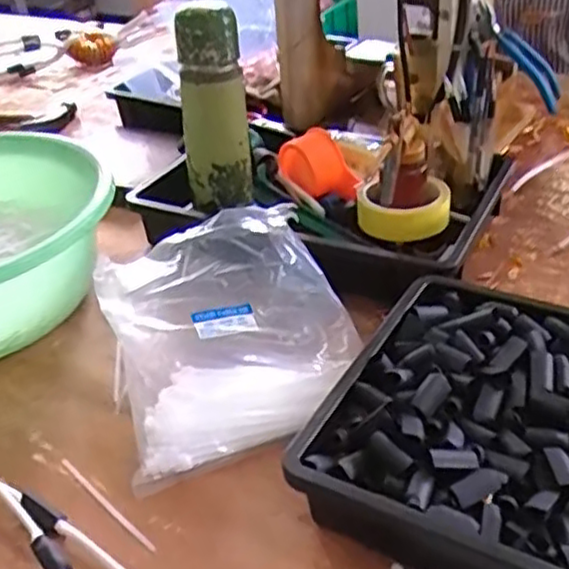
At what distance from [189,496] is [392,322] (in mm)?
202

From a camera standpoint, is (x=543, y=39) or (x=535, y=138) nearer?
(x=535, y=138)

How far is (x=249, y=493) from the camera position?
527mm

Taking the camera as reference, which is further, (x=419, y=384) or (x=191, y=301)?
(x=191, y=301)

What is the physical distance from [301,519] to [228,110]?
402mm

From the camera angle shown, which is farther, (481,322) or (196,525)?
(481,322)

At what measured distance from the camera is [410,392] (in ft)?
1.658

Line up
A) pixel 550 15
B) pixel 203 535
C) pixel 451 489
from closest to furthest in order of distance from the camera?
pixel 451 489 → pixel 203 535 → pixel 550 15

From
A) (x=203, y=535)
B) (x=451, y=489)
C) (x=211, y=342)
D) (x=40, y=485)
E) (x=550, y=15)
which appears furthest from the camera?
(x=550, y=15)

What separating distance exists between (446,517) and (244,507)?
0.514ft

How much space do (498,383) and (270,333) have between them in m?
0.197

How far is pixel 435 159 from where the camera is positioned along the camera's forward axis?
76.4cm

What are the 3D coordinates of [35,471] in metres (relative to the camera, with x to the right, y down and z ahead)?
(-0.193, 0.145, 0.562)

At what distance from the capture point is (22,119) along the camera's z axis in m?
1.127

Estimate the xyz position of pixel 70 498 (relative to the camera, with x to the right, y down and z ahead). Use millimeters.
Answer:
(-156, 156, 530)

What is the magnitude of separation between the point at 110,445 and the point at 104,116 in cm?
68.1

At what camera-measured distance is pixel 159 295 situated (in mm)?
619

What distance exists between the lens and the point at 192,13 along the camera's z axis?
0.670 metres

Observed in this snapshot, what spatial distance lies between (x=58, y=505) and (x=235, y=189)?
14.21 inches

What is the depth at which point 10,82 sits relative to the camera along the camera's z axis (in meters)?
1.312

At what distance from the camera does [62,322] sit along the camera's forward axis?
27.23 inches

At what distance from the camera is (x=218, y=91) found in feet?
2.309

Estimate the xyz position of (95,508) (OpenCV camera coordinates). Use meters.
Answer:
(-0.135, 0.159, 0.518)
